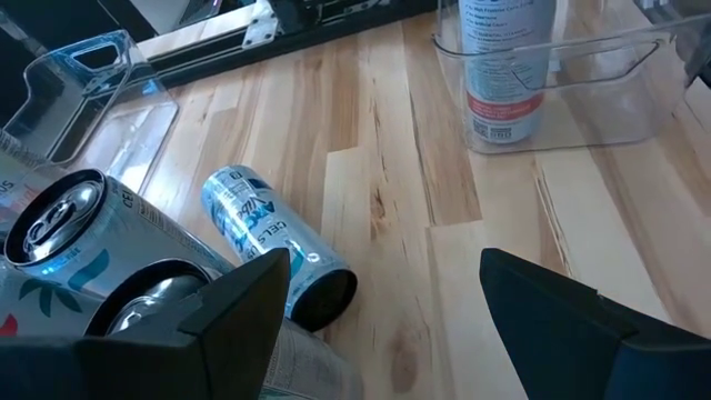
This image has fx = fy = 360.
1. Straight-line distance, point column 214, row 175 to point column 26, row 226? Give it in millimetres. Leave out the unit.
145
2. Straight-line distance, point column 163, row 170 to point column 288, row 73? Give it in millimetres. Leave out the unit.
196
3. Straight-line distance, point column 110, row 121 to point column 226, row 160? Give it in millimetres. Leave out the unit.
271
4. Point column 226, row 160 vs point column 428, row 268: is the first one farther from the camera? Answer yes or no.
Yes
